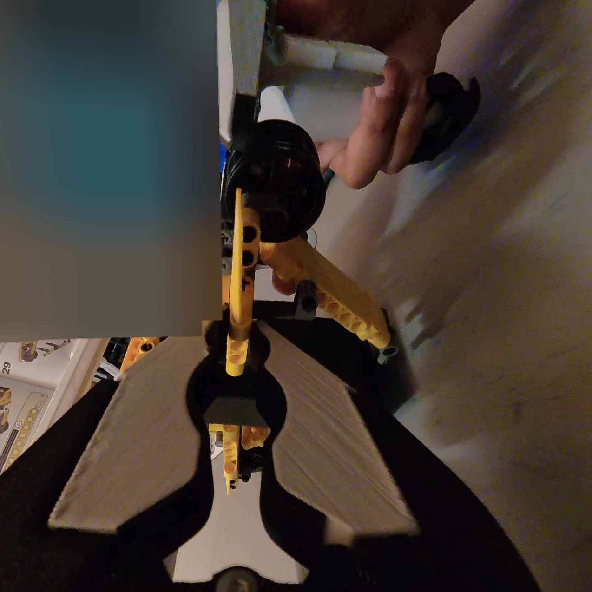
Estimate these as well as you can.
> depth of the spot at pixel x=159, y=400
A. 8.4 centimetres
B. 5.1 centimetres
A
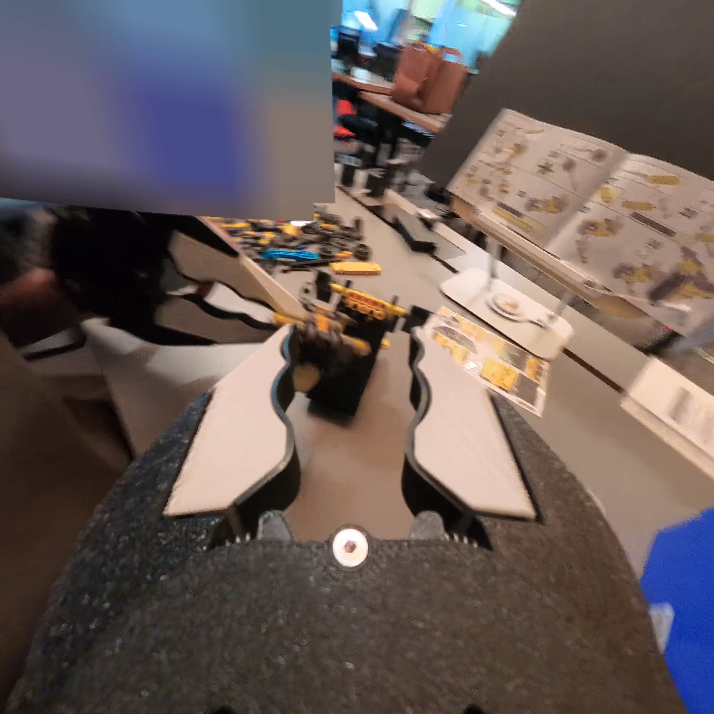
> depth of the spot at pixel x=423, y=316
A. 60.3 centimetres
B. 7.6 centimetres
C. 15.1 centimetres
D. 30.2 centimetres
D
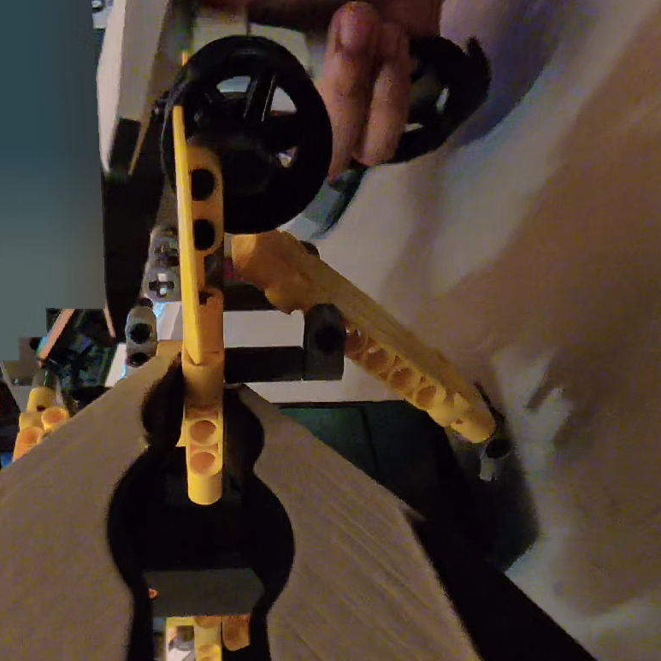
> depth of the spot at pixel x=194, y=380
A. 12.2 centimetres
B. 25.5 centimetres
A
